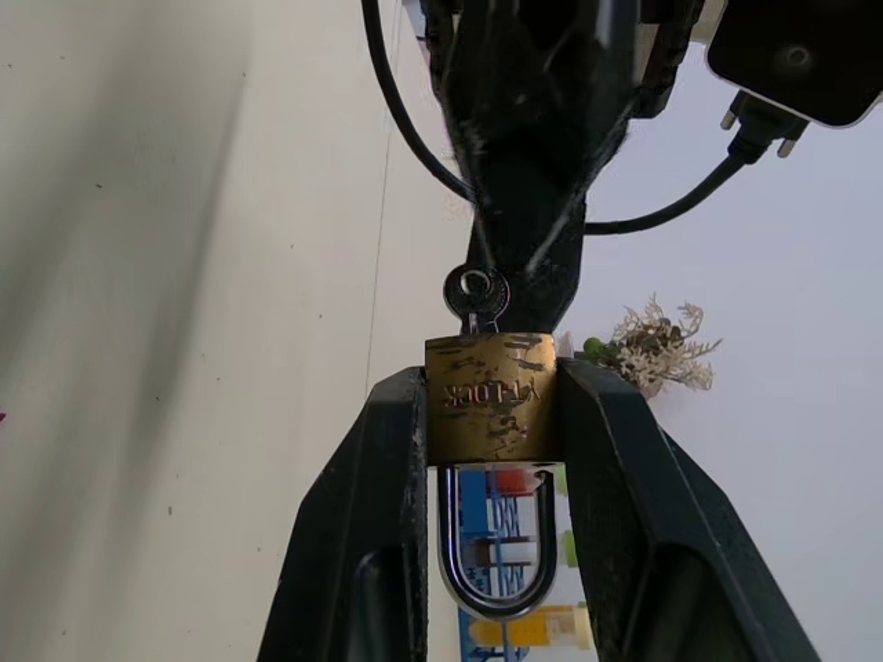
Would the brass padlock at (491, 379) make it through a 5cm-wide passage?
Options: No | Yes
Yes

Depth reading at the brass padlock at (491, 379)?
Options: 19.5cm | 9.3cm
9.3cm

